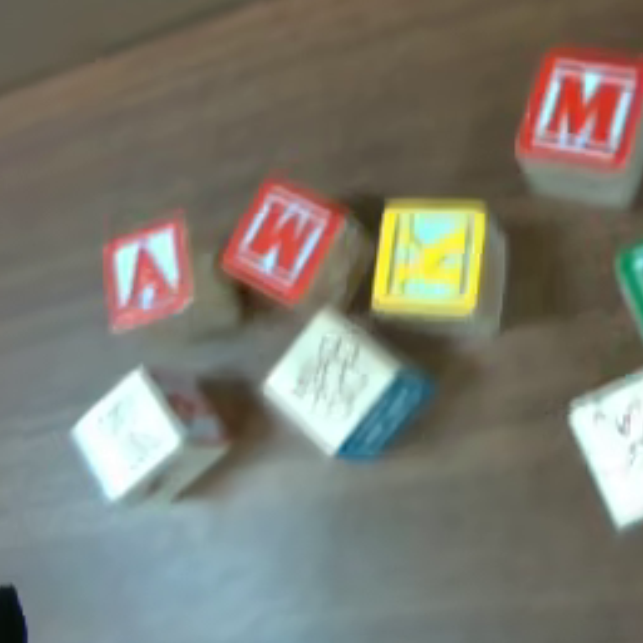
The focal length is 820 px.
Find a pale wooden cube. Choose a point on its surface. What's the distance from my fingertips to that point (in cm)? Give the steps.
Where the fingertips would meet: pixel (415, 641), depth ≈ 9.5 cm
Pale wooden cube: pixel (149, 435), depth ≈ 24.3 cm
Ahead = object depth − fingertip depth = 24.3 − 9.5 = 14.8 cm
Right of the fingertips ≈ -8.0 cm
Down from the fingertips ≈ -0.7 cm
Straight-line distance = √(ahead² + right² + down²) = √(14.8² + (-8.0)² + (-0.7)²) = 16.8 cm
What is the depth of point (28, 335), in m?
0.302
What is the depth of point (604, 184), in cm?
22.3
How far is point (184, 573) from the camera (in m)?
0.263
